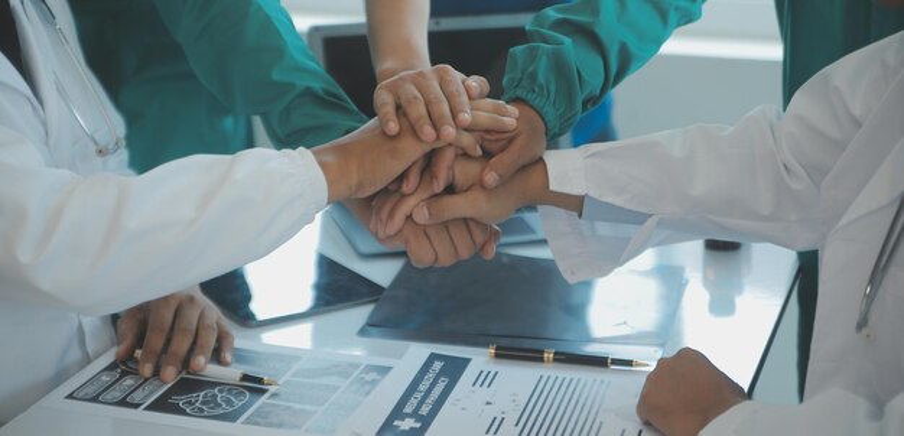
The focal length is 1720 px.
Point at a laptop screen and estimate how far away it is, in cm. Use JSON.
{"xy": [444, 48], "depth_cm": 204.3}
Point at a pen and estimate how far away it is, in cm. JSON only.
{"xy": [561, 357], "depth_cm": 161.2}
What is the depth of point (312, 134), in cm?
185.2
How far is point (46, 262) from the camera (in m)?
1.43
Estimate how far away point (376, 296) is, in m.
1.77
